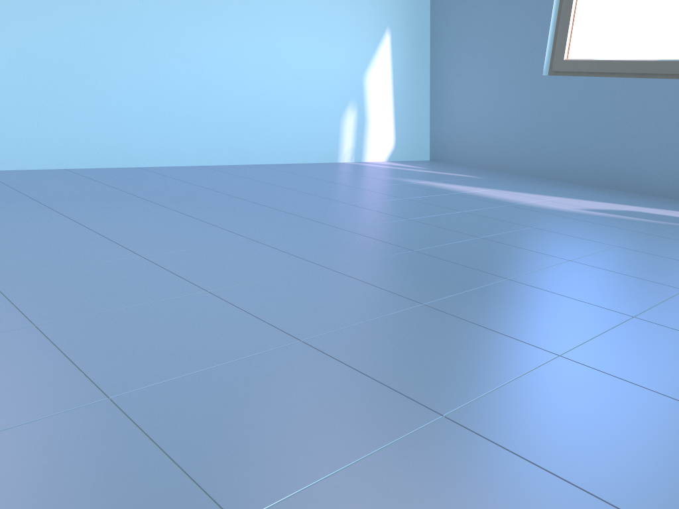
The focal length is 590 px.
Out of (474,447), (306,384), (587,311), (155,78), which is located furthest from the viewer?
(155,78)

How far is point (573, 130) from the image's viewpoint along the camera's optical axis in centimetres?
404

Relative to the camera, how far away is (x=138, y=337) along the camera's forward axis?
1140 millimetres

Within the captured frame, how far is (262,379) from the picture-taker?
1.01 metres

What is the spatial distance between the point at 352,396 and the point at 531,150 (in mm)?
3727

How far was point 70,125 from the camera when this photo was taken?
308 cm

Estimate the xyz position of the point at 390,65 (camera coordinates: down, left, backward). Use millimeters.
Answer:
(-1452, -389, -4510)

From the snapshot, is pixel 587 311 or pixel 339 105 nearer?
pixel 587 311

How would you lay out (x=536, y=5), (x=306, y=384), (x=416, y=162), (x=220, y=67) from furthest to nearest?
(x=416, y=162)
(x=536, y=5)
(x=220, y=67)
(x=306, y=384)

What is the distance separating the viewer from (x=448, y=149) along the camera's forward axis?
15.8 ft

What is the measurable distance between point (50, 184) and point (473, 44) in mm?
3261

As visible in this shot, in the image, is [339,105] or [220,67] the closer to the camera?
[220,67]

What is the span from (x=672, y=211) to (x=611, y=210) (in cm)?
41

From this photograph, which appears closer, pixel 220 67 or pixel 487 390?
pixel 487 390

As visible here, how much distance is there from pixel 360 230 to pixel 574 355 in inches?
43.5

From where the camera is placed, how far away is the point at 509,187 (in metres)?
3.63

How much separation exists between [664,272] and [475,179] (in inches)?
81.7

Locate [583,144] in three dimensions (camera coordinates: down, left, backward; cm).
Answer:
(-75, -166, -401)

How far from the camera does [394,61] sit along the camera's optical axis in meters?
4.54

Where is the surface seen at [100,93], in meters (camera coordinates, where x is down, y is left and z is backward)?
(-0.86, 1.27, -3.14)

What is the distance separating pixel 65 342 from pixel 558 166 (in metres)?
3.77

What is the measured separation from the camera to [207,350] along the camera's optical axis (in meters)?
1.10

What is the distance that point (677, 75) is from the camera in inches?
142
